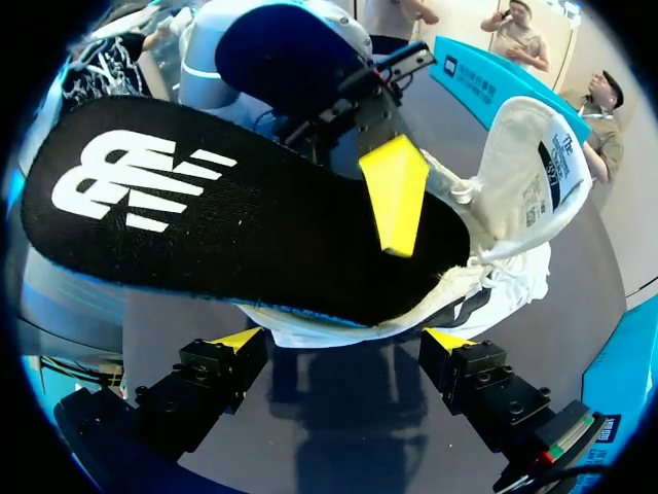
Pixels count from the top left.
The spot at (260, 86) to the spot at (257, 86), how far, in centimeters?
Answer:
~0.2 centimeters
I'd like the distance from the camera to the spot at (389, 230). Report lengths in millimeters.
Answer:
~68 millimeters
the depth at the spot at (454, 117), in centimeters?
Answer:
~31.9 centimeters
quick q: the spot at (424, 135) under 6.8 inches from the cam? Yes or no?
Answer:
No
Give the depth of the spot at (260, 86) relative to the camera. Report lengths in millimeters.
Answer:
~92 millimeters
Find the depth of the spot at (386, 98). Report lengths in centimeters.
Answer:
~8.3 centimeters
